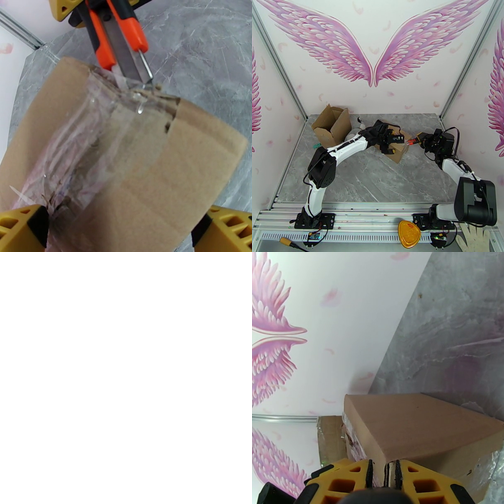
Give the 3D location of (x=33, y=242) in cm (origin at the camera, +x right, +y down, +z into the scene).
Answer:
(-4.7, 5.9, 6.3)

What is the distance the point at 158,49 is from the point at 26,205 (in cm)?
29.9

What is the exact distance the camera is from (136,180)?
0.068 metres

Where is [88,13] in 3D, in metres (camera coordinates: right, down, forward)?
(-0.025, -0.075, 0.096)

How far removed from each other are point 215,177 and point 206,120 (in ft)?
0.074

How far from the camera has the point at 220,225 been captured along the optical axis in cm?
6.1

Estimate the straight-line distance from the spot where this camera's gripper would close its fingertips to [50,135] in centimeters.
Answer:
6.2

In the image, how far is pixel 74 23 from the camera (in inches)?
4.77

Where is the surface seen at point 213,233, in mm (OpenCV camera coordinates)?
(43, 51, 63)

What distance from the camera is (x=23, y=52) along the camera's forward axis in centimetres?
48.0

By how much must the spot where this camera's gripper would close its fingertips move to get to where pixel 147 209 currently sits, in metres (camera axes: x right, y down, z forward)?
(0.009, -0.018, -0.027)

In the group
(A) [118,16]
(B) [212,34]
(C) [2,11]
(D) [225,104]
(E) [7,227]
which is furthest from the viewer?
(C) [2,11]

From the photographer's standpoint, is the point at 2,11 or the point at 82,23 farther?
the point at 2,11

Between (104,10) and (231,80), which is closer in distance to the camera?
(104,10)

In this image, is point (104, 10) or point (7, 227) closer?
point (7, 227)

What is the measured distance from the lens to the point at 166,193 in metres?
0.062

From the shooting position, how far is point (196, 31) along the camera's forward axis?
266 mm

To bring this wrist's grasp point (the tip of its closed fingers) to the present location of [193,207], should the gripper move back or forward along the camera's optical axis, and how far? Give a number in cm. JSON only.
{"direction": "back", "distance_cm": 3.3}

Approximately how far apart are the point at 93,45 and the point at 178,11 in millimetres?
311

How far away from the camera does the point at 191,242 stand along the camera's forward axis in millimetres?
180

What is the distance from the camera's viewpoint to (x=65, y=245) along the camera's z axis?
0.233 feet

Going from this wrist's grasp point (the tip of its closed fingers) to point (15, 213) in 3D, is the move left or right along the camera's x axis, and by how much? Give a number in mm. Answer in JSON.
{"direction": "left", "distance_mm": 57}

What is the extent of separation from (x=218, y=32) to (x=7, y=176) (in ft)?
1.182

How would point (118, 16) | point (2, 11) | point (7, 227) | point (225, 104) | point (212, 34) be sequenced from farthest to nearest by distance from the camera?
1. point (2, 11)
2. point (212, 34)
3. point (225, 104)
4. point (118, 16)
5. point (7, 227)

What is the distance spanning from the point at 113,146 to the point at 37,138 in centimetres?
5.2

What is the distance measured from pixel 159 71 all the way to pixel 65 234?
26.0 centimetres

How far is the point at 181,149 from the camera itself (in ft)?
0.214
